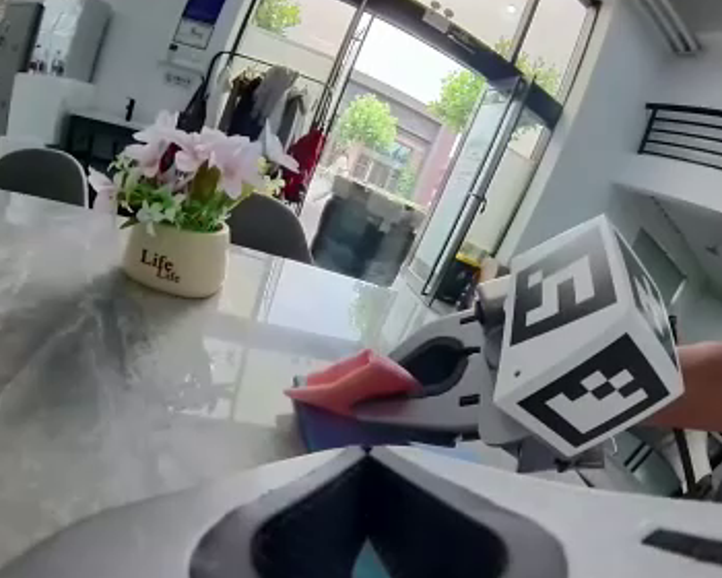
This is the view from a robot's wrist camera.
distance from camera to the cube at 586,335 = 10 centimetres
the cream flower pot at 176,259 depth from viewpoint = 31 centimetres
Distance (the cube at 586,335, the cream flower pot at 176,259) = 36 centimetres
sensor-to-pixel 545,75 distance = 305 centimetres
